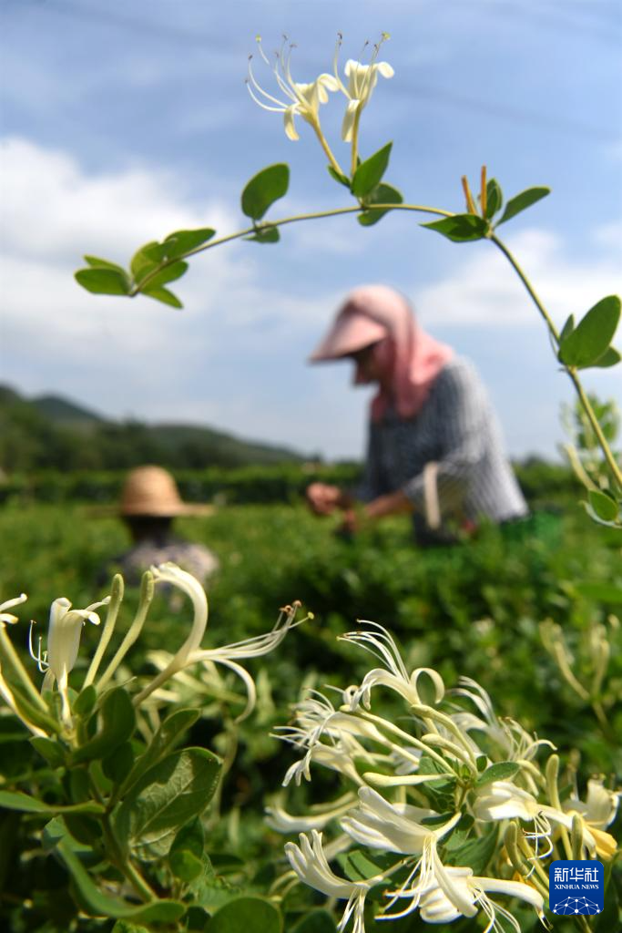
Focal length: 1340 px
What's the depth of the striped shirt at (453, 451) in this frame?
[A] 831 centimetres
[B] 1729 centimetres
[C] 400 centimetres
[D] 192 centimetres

C

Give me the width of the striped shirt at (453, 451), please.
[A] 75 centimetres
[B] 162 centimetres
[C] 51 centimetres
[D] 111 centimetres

C

